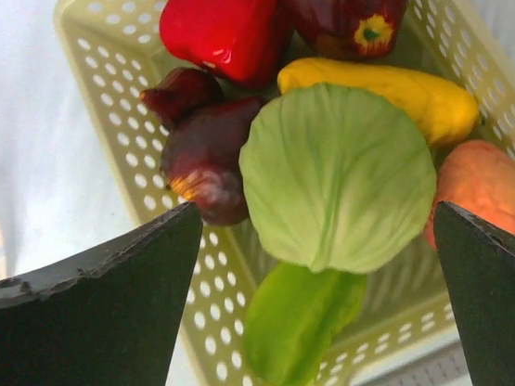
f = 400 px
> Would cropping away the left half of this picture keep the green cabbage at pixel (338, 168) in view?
yes
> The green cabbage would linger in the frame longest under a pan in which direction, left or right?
right
